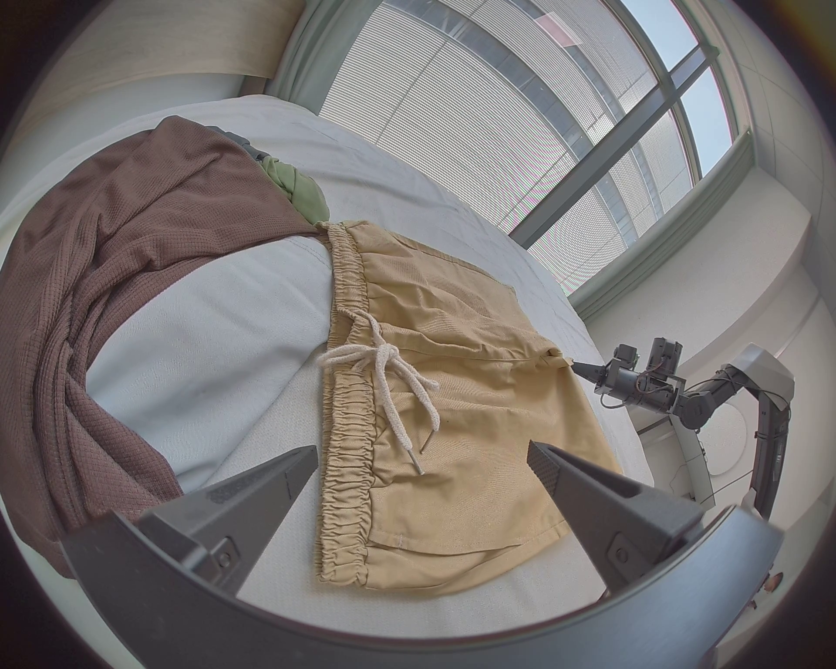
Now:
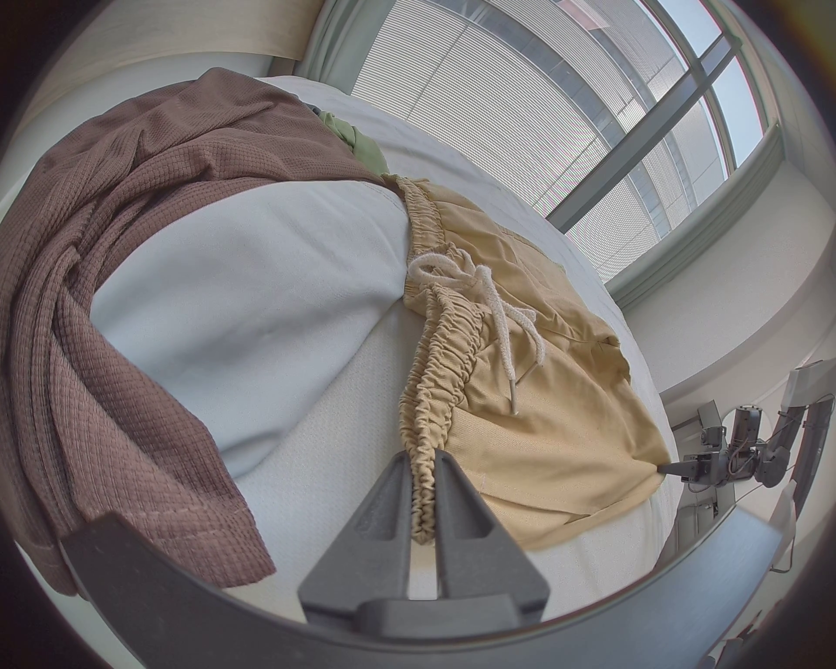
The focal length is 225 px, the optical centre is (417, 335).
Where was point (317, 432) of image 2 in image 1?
[244, 462]
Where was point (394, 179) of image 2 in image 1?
[326, 229]
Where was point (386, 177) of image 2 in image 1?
[320, 227]
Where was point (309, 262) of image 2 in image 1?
[230, 335]
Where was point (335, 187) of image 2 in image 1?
[260, 254]
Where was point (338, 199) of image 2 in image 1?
[260, 268]
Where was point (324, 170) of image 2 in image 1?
[251, 238]
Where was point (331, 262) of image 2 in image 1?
[249, 331]
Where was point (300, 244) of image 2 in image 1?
[222, 321]
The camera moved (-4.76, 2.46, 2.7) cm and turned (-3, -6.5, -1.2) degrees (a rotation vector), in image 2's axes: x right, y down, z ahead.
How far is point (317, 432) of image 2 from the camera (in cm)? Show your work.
Same point in image 1: (244, 462)
Lens distortion: too large to triangulate
Estimated depth ≈ 9.0 cm
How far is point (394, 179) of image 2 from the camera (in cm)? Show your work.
Same point in image 1: (326, 229)
Lens distortion: too large to triangulate
Estimated depth ≈ 19.2 cm
